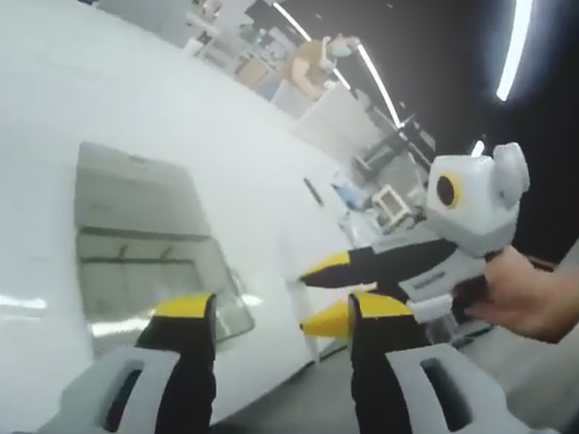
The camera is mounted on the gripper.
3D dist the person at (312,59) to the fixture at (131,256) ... 167.8 centimeters.
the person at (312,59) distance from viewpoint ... 141.3 centimeters.
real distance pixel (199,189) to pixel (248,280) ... 17.1 centimeters.
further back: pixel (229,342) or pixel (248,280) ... Pixel (248,280).
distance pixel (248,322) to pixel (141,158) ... 23.6 centimeters.
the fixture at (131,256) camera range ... 21.4 centimeters.
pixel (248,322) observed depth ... 23.4 centimeters.
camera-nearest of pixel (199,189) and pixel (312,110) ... Pixel (199,189).
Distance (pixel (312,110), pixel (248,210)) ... 84.7 centimeters.
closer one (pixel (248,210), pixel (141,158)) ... Pixel (141,158).
